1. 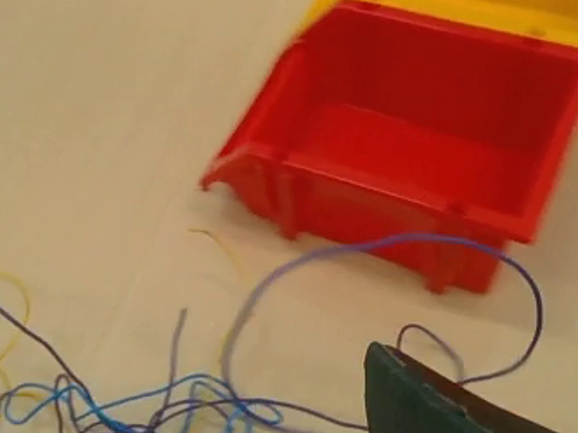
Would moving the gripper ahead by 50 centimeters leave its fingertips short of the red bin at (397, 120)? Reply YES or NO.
NO
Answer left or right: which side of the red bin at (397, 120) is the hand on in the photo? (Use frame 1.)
Left
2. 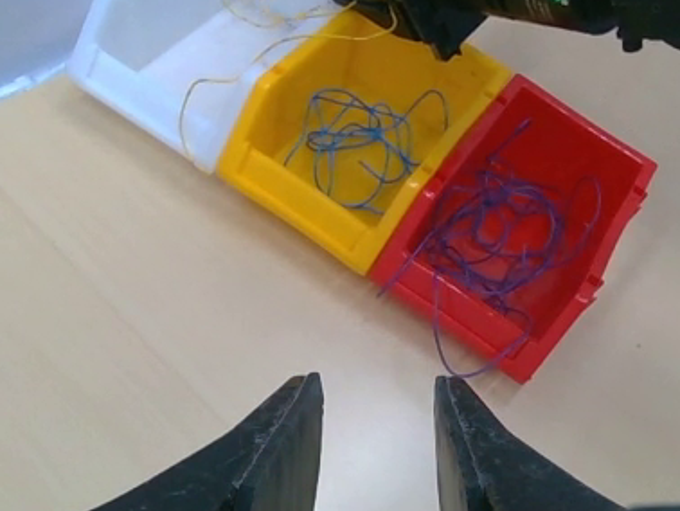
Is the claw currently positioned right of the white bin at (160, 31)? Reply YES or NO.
YES
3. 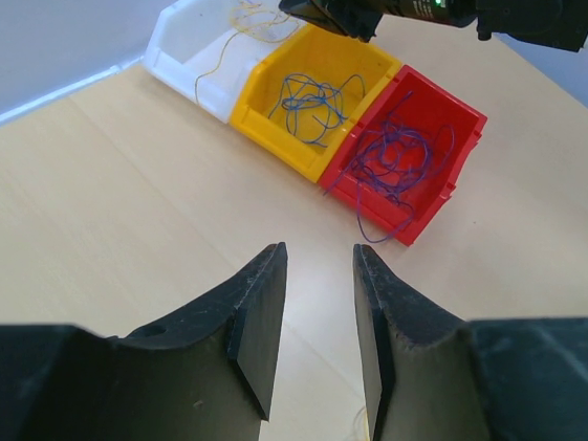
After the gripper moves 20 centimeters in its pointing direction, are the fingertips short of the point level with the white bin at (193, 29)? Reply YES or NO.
YES
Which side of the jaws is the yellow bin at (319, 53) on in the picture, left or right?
Left
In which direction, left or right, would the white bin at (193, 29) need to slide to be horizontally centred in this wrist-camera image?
Right
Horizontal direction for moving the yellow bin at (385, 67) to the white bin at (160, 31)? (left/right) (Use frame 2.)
Left
